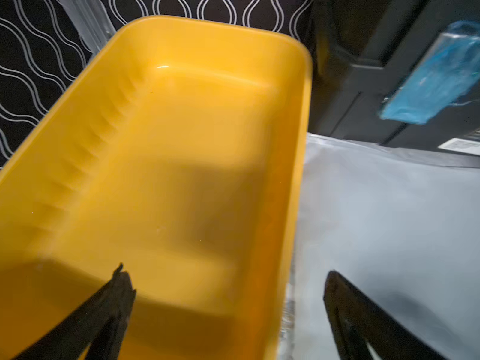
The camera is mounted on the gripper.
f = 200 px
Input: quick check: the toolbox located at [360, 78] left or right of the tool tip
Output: right
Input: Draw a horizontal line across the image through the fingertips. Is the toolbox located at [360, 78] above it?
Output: yes
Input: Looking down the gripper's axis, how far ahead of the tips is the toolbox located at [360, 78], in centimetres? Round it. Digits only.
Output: 12
